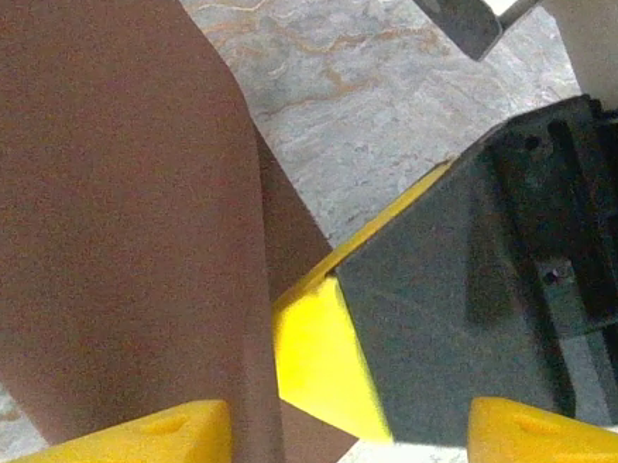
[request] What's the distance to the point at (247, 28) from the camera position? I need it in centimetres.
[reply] I'd estimate 17.7 centimetres.
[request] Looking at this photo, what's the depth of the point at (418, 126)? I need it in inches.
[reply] Around 8.0 inches.
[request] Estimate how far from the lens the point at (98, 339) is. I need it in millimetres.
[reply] That's 146 millimetres.
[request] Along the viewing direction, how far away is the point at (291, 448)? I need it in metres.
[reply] That's 0.166 metres.
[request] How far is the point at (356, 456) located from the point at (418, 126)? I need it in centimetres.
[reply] They're about 11.7 centimetres apart.
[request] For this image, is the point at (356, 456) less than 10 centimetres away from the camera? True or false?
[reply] false
